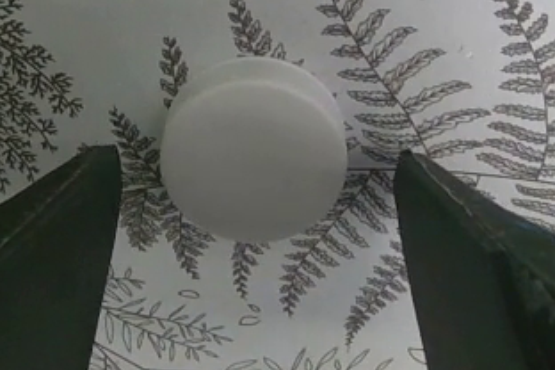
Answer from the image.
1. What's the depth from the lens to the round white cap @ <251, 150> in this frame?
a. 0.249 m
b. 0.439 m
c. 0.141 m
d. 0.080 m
c.
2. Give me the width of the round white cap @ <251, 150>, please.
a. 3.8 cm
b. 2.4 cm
a.
